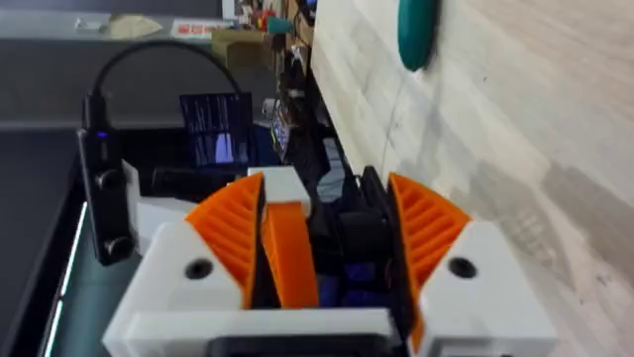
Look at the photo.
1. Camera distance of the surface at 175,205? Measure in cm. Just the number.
31.9
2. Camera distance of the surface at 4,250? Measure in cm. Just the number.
212.3
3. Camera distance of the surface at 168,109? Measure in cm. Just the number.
280.4
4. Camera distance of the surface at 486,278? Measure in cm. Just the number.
10.5
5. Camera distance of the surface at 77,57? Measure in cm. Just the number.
230.6
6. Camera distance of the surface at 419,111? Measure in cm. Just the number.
37.8
